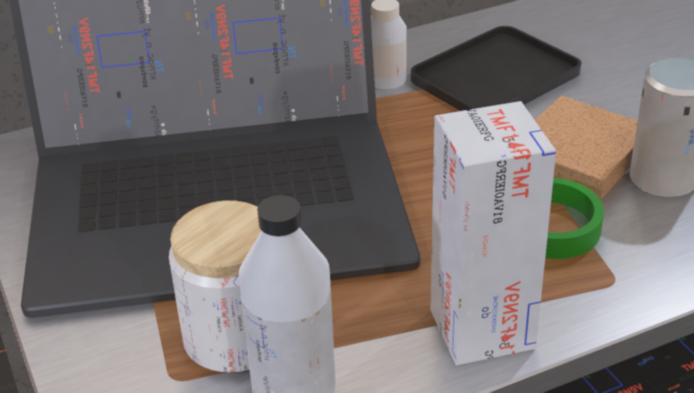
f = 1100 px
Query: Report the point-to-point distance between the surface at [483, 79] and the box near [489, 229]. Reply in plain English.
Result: Around 45.9cm.
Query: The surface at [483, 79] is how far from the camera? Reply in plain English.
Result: Maybe 124.9cm.
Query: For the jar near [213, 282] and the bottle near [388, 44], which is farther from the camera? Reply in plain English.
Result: The bottle sits farther back.
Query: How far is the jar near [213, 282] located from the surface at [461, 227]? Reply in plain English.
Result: It comes to 19.4cm.
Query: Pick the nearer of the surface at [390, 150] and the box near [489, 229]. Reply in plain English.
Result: The box near [489, 229] sits closer.
